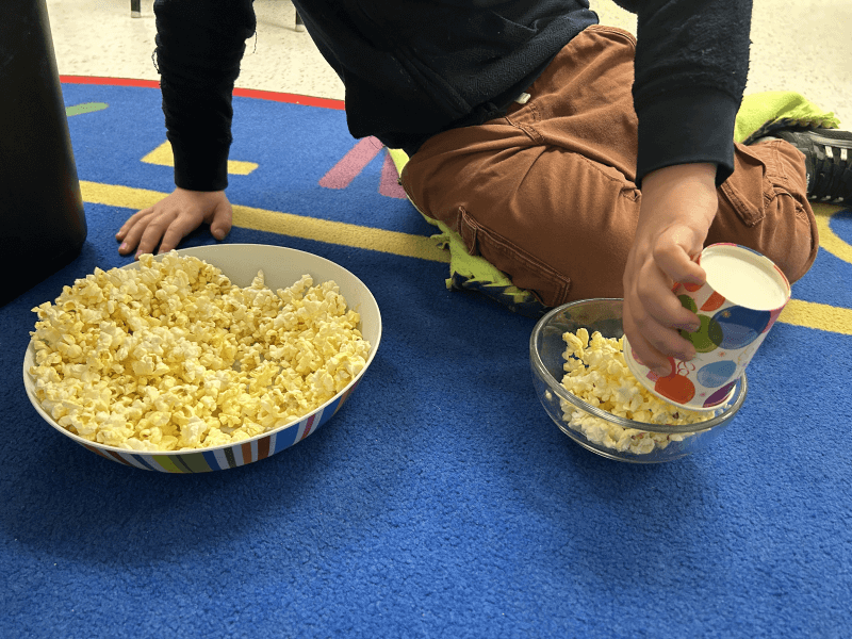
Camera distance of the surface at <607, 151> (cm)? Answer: 71.3 centimeters from the camera.
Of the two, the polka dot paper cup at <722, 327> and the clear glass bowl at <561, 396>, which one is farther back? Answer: The clear glass bowl is deeper.
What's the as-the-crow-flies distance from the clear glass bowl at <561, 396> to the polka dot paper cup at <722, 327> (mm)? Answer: Straight line: 134 millimeters.
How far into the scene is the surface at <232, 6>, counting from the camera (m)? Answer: Approximately 0.738 meters.
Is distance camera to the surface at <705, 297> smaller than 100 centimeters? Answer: yes
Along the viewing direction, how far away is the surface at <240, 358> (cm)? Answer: It's about 62.8 centimeters away.
